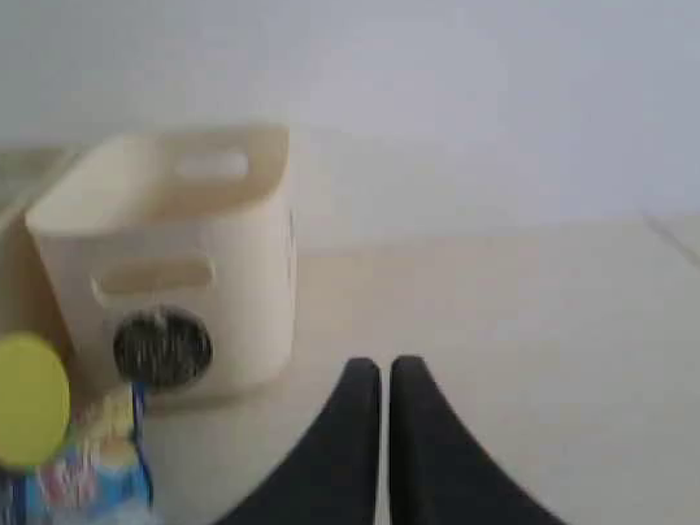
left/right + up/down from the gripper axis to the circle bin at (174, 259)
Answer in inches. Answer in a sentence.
It's 5.4 inches to the left and 3.6 inches down.

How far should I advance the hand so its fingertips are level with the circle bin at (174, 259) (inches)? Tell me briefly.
Around 11.3 inches forward.

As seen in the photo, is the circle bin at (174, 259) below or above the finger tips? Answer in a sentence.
The circle bin at (174, 259) appears above the finger tips in the photo.

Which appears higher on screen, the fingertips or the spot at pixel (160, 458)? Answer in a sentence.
In the image, the fingertips appear higher than the spot at pixel (160, 458).

